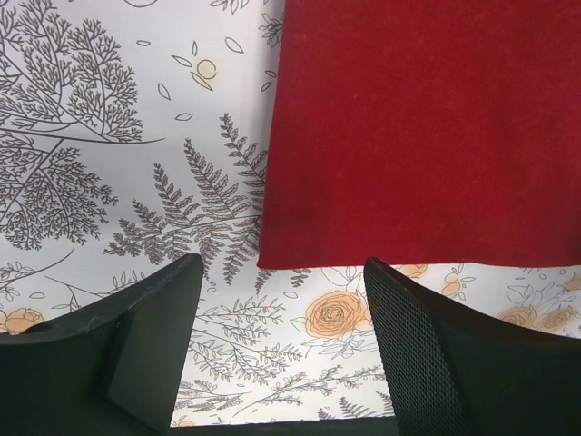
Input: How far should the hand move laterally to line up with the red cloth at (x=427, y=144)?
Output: 6.7 cm right
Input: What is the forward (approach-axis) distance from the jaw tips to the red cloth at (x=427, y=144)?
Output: 5.0 cm
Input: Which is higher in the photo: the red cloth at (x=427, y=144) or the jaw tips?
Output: the red cloth at (x=427, y=144)
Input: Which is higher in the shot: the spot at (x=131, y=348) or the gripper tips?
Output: the gripper tips
